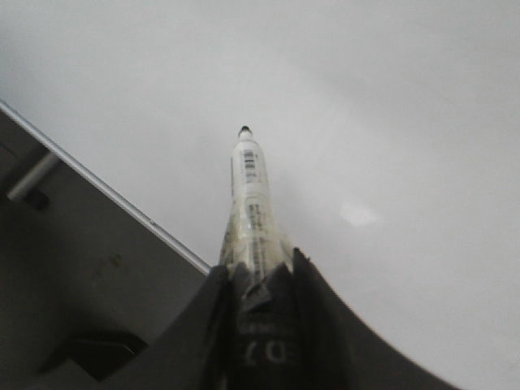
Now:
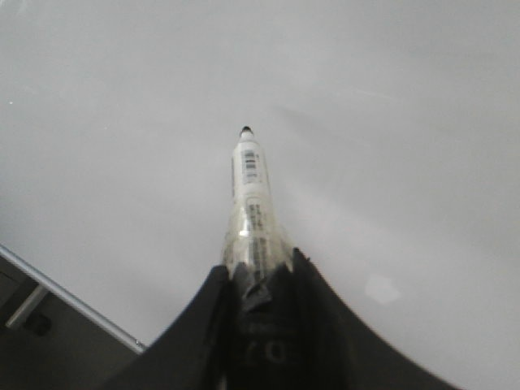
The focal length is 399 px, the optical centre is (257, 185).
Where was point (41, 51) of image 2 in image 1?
out of view
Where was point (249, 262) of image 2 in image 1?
moved
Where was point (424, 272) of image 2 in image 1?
[397, 206]
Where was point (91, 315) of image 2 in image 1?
[110, 199]
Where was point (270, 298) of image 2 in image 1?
on the gripper
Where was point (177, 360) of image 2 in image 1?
on the gripper
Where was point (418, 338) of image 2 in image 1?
[382, 253]
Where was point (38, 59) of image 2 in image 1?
out of view
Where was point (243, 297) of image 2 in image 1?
on the gripper
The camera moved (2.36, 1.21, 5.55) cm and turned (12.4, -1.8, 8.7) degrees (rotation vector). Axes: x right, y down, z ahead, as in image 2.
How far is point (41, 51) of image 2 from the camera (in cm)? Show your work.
In image 1: out of view, so can't triangulate
Depth by eye ≈ 32.8 cm
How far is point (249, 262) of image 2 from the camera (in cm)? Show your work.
In image 1: it moved, so can't triangulate
Depth by eye ≈ 10.8 cm
